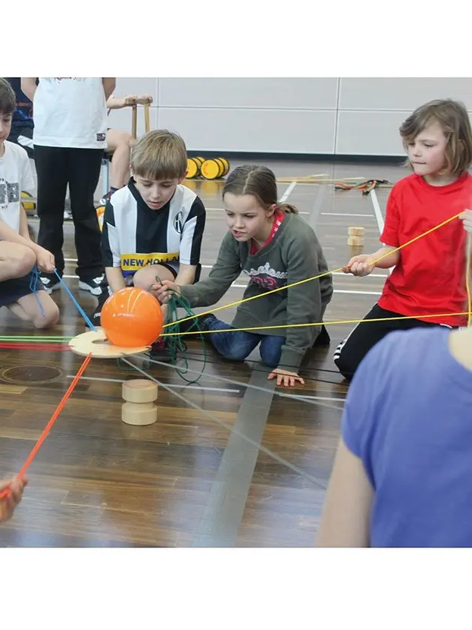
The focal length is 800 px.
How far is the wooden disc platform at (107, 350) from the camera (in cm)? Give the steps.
Endpoints: (68, 346), (149, 346)
True span ~ 29.3 cm
Span in pixels = 149 - 68 = 81 px
Depth = focal length * true span / span in pixels = 800 * 29.3 / 81 = 289.4 cm
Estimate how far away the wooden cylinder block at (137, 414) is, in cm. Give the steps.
Endpoints: (121, 413), (157, 414)
True span ~ 11.8 cm
Span in pixels = sqrt((157 - 121)**2 + (414 - 413)**2) = 36 px
Depth = focal length * true span / span in pixels = 800 * 11.8 / 36 = 262.2 cm
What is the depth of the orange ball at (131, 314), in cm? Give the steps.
Endpoints: (100, 317), (163, 317)
True span ~ 22.6 cm
Span in pixels = 163 - 100 = 63 px
Depth = focal length * true span / span in pixels = 800 * 22.6 / 63 = 287.0 cm
